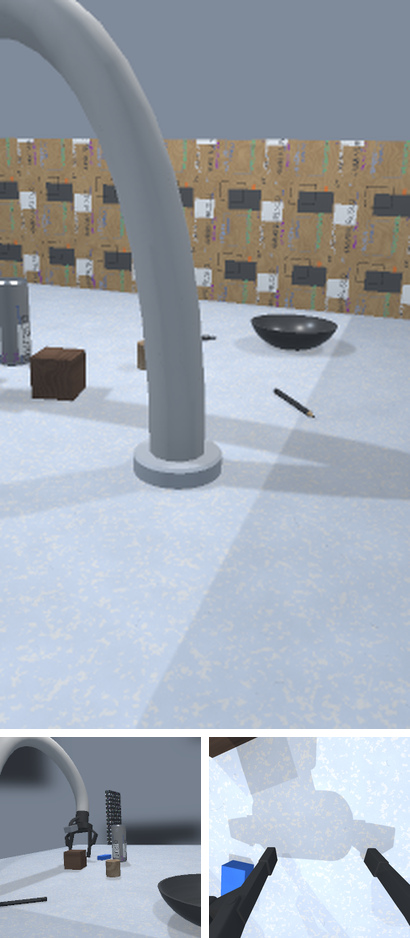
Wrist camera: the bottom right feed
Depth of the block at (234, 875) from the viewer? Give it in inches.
Approx. 4.5 inches
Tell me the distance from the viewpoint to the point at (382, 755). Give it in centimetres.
Approx. 9.6 centimetres
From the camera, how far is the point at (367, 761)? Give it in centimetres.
Approx. 9.8 centimetres
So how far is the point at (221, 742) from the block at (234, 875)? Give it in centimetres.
Approx. 12.8 centimetres
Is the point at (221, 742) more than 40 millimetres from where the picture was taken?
Yes
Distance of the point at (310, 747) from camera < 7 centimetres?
No
